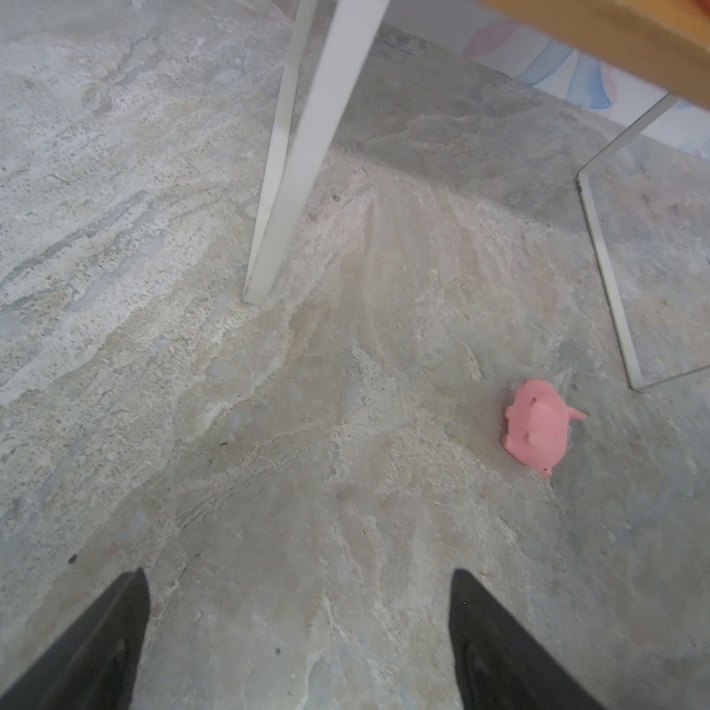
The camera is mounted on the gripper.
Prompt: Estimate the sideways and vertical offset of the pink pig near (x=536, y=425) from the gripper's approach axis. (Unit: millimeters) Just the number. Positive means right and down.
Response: [131, 39]

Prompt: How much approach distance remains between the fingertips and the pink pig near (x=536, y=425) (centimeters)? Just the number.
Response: 11.6

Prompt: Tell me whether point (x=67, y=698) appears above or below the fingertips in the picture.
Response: below

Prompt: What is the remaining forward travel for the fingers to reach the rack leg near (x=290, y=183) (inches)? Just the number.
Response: 3.9

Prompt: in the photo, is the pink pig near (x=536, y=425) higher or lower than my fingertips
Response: higher

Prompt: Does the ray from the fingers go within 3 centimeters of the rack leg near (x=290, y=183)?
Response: no

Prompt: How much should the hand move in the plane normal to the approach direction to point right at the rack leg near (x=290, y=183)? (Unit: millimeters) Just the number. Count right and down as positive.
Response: [-2, -76]

